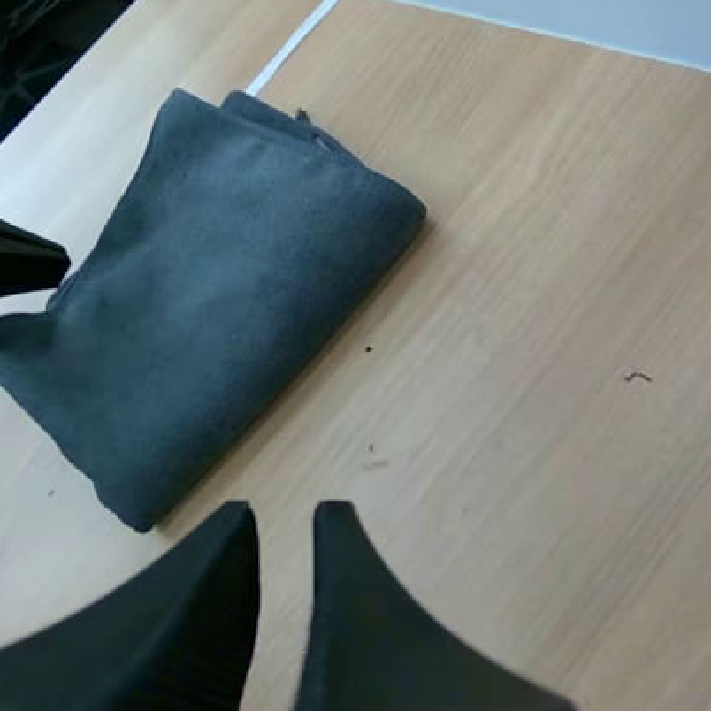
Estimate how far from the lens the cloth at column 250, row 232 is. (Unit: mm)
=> about 342 mm
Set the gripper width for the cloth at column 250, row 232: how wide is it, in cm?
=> about 22.0 cm
